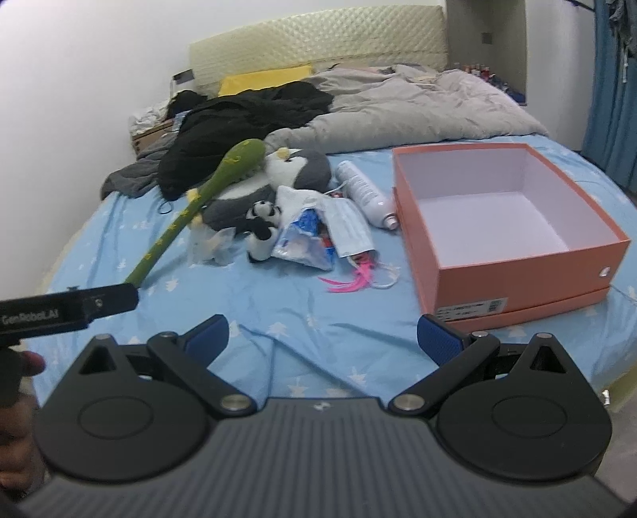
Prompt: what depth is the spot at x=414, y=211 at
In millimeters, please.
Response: About 390 mm from the camera.

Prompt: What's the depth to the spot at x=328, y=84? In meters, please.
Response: Maybe 1.114 m.

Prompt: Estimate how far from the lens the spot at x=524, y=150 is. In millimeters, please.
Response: I'd estimate 501 mm.

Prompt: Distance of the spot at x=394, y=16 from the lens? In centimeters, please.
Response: It's 152.3 cm away.

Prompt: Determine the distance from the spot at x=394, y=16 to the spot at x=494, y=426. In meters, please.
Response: Best guess: 2.220 m.

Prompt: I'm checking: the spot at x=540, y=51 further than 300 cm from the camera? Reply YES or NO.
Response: NO

